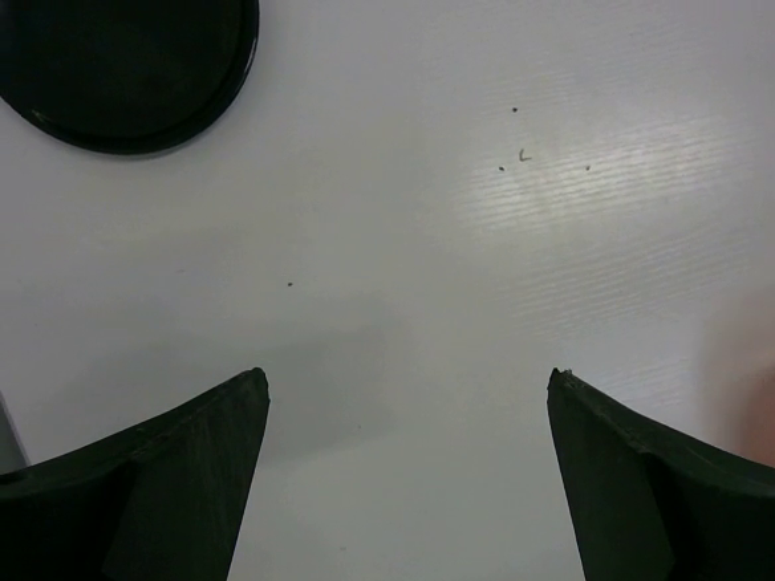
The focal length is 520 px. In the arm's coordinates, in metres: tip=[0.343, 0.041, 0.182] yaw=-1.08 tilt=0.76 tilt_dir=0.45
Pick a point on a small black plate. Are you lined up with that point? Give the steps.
Small black plate: pixel (126, 66)
Going straight down, the gripper lands at: (406, 318)
Offset right in the image ≈ -0.148 m
Offset up in the image ≈ 0.140 m
Image right, in the arm's axes = (cos(yaw), sin(yaw)) = (cos(-1.08), sin(-1.08)) = (0.471, -0.882)
Image up, in the arm's axes = (-sin(yaw), cos(yaw)) = (0.882, 0.471)
Move = offset right × image right + offset up × image up = -0.148 × (0.471, -0.882) + 0.140 × (0.882, 0.471) = (0.054, 0.196) m
Goal = tip + move = (0.343, 0.041) + (0.054, 0.196) = (0.397, 0.237) m
Length of the move = √(0.054² + 0.196²) = 0.203 m
Lined up (within 0.02 m)? 0.203 ≥ 0.02, so no
